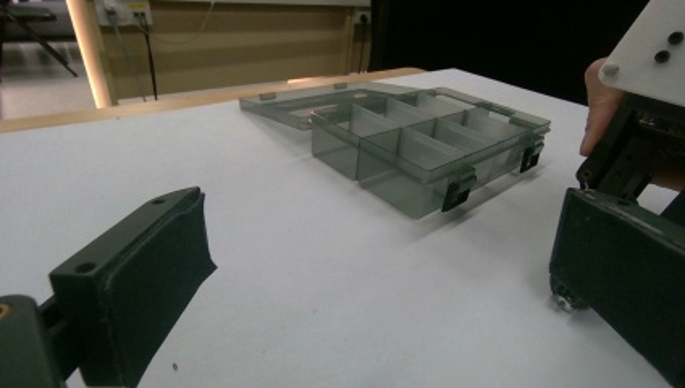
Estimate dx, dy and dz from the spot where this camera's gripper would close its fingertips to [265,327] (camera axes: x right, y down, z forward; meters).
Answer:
(-0.047, 0.062, 0.057)

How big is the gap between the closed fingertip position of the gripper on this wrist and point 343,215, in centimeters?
14.0

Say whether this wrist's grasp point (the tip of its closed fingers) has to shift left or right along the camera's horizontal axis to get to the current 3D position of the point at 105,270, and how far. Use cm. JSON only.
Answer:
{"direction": "left", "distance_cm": 5.1}

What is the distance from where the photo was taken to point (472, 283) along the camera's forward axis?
0.206m

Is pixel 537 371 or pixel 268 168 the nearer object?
pixel 537 371

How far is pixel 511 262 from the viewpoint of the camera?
0.736 feet

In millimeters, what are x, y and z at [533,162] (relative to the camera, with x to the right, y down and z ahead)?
(181, -30, 330)

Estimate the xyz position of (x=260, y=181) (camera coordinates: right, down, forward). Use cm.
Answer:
(-6.5, -1.0, 28.1)

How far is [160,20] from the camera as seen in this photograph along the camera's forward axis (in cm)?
136.2

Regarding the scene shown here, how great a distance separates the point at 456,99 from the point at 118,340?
0.405m

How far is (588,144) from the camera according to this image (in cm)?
19.2

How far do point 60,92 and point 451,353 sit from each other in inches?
115.66

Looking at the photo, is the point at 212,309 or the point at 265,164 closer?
the point at 212,309

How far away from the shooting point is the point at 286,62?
178.4 centimetres

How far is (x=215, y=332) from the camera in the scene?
164 mm

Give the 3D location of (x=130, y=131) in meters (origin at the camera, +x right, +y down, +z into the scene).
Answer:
(-0.206, -0.061, 0.338)

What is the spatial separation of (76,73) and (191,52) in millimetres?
1824

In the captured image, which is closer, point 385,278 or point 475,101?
point 385,278

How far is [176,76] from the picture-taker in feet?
4.909

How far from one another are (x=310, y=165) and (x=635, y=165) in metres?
0.221

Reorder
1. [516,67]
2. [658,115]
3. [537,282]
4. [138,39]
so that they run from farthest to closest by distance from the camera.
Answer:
[138,39]
[516,67]
[537,282]
[658,115]

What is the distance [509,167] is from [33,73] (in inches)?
135.55

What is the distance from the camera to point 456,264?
0.219 meters

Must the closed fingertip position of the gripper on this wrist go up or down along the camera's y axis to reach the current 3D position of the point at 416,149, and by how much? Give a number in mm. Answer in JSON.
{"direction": "up", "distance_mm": 39}

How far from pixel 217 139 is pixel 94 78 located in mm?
1599

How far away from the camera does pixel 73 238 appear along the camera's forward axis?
210 millimetres

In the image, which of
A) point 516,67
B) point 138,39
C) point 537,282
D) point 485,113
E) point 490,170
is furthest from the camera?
point 138,39
